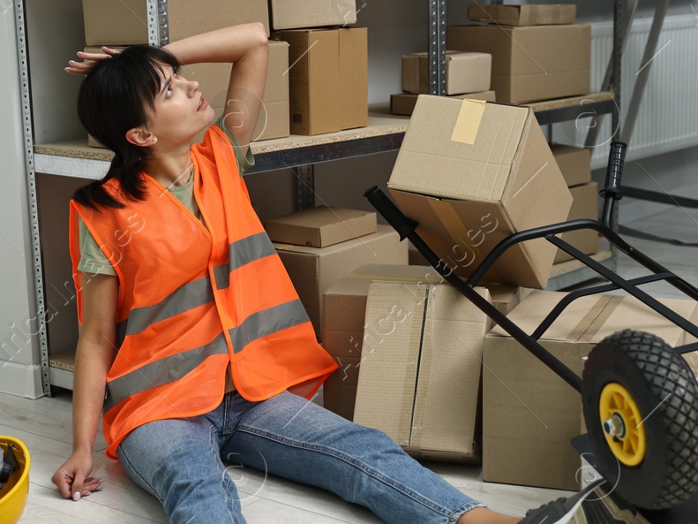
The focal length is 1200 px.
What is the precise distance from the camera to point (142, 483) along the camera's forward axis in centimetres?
211

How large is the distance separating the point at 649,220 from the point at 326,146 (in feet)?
7.94

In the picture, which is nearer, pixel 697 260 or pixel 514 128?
pixel 514 128

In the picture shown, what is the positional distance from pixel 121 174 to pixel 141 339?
0.99 ft

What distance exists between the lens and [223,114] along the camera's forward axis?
8.35 feet

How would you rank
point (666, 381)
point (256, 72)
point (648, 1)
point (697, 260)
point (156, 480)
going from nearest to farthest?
point (666, 381) → point (156, 480) → point (256, 72) → point (697, 260) → point (648, 1)

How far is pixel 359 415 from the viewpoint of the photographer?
7.53 feet

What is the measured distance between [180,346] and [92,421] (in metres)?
0.20

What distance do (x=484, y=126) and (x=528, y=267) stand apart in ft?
0.99

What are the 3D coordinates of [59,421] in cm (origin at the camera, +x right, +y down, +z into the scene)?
(-63, 35, 265)

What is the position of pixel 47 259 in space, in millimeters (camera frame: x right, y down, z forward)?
(-703, -5, 2850)

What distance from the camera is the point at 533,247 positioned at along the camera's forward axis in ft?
7.50

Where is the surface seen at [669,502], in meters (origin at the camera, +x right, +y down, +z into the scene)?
(0.41, 0.31, 1.52)

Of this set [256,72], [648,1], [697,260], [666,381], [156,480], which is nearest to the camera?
[666,381]

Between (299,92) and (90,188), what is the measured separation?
724 millimetres

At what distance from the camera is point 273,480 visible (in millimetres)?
2272

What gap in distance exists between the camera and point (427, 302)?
2.27 metres

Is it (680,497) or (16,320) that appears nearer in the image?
(680,497)

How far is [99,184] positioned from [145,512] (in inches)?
23.5

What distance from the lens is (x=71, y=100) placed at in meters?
2.87

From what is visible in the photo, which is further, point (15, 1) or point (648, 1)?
point (648, 1)

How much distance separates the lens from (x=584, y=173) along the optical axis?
3.79 m

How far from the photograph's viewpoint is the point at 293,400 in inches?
89.2
